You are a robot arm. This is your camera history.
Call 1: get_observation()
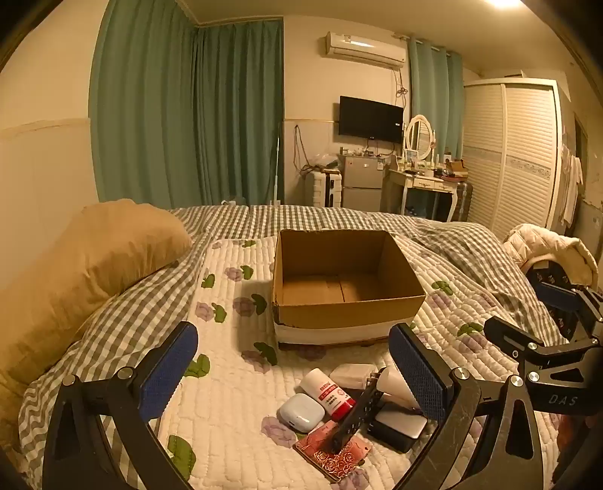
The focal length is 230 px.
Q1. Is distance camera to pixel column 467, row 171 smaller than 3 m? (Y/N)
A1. Y

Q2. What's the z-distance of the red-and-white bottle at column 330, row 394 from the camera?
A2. About 0.25 m

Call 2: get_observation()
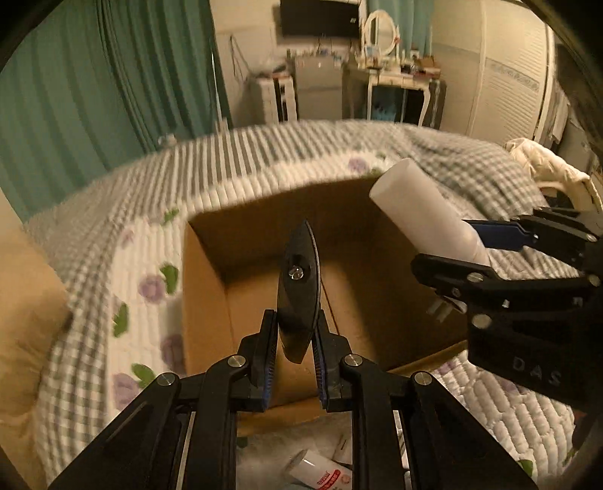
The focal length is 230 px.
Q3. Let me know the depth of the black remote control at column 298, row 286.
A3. About 0.08 m

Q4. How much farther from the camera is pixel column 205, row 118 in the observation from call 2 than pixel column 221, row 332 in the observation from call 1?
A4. 1.43 m

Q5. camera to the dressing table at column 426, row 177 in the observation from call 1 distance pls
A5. About 1.90 m

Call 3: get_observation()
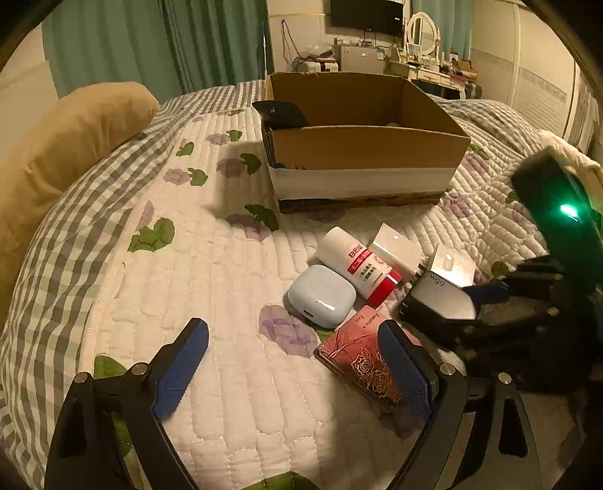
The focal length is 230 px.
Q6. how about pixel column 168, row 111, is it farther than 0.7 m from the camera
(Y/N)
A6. N

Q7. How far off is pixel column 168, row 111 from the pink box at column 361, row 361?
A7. About 0.67 m

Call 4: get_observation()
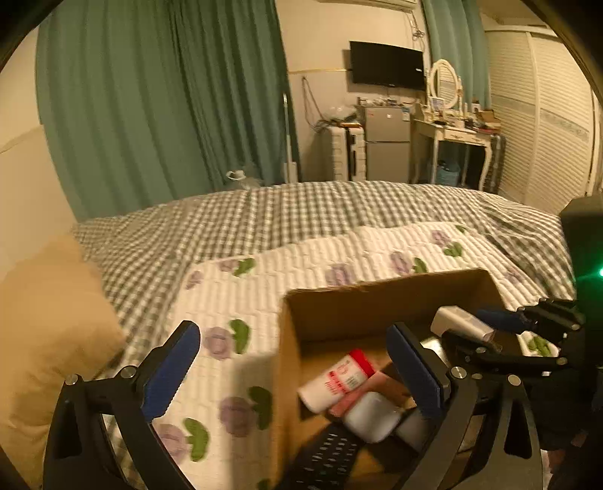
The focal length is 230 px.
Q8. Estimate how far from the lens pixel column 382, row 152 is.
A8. About 1.63 m

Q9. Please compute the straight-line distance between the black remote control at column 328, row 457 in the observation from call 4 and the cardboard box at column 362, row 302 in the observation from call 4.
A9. About 0.14 m

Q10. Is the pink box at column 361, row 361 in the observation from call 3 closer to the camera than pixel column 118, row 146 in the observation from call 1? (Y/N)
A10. Y

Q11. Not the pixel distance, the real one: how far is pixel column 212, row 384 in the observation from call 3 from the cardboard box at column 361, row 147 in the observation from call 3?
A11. About 0.21 m

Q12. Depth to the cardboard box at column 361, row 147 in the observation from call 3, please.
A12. About 0.18 m

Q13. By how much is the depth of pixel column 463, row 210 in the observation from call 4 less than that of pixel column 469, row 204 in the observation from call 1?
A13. 1.64 m

